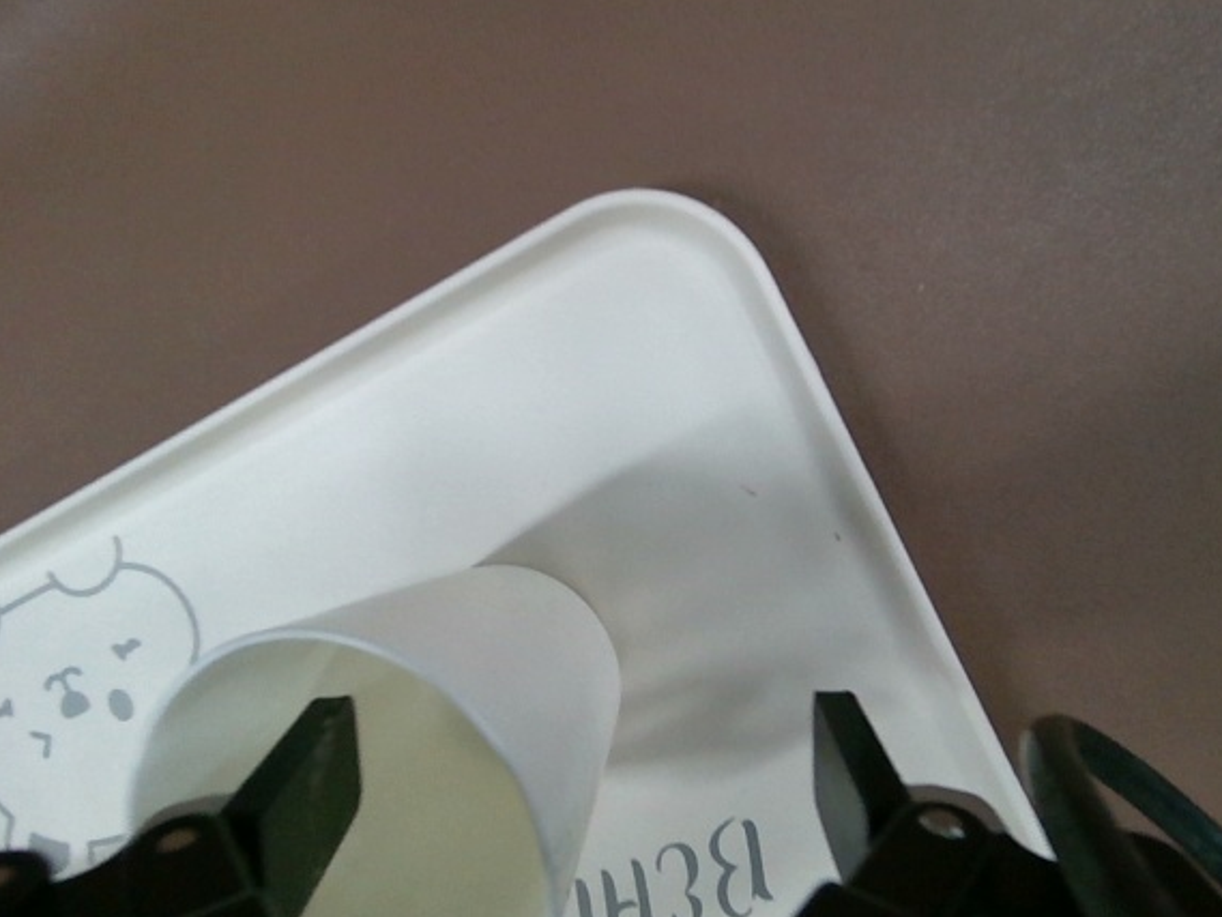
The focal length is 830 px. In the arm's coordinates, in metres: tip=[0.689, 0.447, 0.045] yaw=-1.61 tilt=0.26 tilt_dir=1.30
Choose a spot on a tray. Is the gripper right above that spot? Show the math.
Tray: at (656, 364)
Spot straight below the gripper: (583, 711)
Offset right in the picture ≈ 0.006 m
Offset up in the picture ≈ 0.068 m
Picture right, in the arm's axes = (cos(yaw), sin(yaw)) = (cos(-1.61), sin(-1.61)) = (-0.039, -0.999)
Picture up, in the arm's axes = (-sin(yaw), cos(yaw)) = (0.999, -0.039)
Move = offset right · picture right + offset up · picture up = 0.006 · (-0.039, -0.999) + 0.068 · (0.999, -0.039) = (0.068, -0.009) m
New position = tip + move = (0.689, 0.447) + (0.068, -0.009) = (0.757, 0.438) m
Length of the move = √(0.068² + (-0.009)²) = 0.069 m
Lined up (within 0.02 m)? 0.069 ≥ 0.02, so no
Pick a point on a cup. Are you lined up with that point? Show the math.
Cup: at (484, 688)
Spot straight below the gripper: (583, 711)
Offset right in the picture ≈ -0.008 m
Offset up in the picture ≈ 0.016 m
Picture right, in the arm's axes = (cos(yaw), sin(yaw)) = (cos(-1.61), sin(-1.61)) = (-0.039, -0.999)
Picture up, in the arm's axes = (-sin(yaw), cos(yaw)) = (0.999, -0.039)
Move = offset right · picture right + offset up · picture up = -0.008 · (-0.039, -0.999) + 0.016 · (0.999, -0.039) = (0.016, 0.007) m
New position = tip + move = (0.689, 0.447) + (0.016, 0.007) = (0.705, 0.454) m
Length of the move = √(0.016² + 0.007²) = 0.017 m
Lined up (within 0.02 m)? 0.017 < 0.02, so yes
